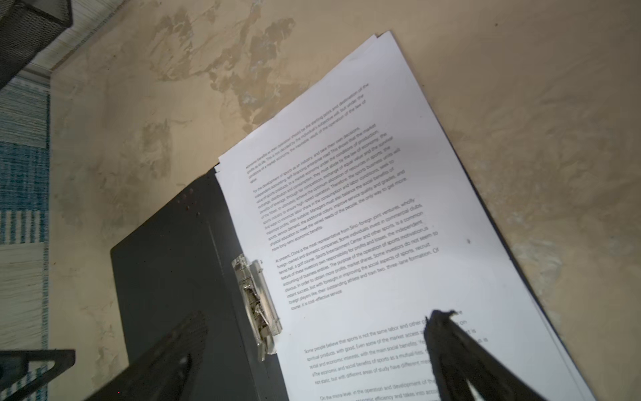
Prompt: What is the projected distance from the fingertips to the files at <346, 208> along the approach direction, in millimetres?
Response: 119 millimetres in the pointing direction.

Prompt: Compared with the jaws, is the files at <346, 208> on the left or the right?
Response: Should be right.

